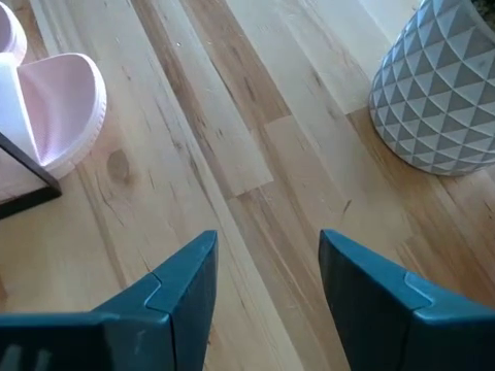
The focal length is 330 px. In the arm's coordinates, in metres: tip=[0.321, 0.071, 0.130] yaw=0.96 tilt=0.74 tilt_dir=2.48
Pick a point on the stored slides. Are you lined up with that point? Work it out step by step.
Stored slides: pixel (8, 93)
Spot straight below the gripper: (247, 284)
Error right in the picture ≈ -0.161 m
Error up in the picture ≈ 0.115 m
Picture right, in the arm's axes = (cos(yaw), sin(yaw)) = (cos(0.96), sin(0.96)) = (0.574, 0.819)
Picture up, in the arm's axes = (-sin(yaw), cos(yaw)) = (-0.819, 0.574)
Move = error right * picture right + error up * picture up = -0.161 * (0.574, 0.819) + 0.115 * (-0.819, 0.574) = (-0.187, -0.066) m
New position = tip + move = (0.321, 0.071) + (-0.187, -0.066) = (0.134, 0.005) m
Length of the move = sqrt((-0.187)^2 + (-0.066)^2) = 0.198 m
Lined up (within 0.02 m)? 0.198 >= 0.02, so no
